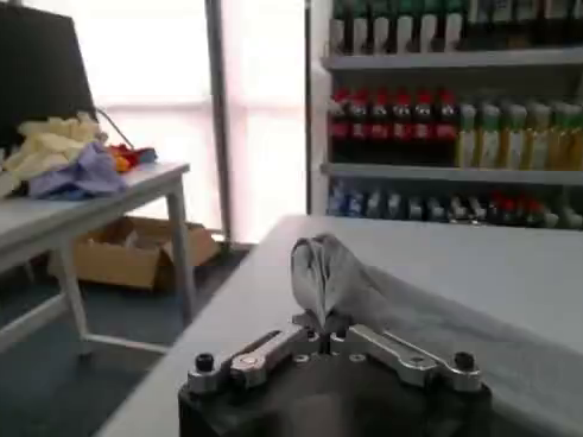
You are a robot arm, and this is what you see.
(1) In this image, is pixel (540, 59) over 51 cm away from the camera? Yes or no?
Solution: Yes.
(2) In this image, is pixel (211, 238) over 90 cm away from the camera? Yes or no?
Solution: Yes.
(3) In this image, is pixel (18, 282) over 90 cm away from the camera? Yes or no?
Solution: Yes.
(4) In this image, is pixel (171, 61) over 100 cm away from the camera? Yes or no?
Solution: Yes.
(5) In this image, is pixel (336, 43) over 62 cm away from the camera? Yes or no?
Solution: Yes.
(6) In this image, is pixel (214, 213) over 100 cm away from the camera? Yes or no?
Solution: Yes.
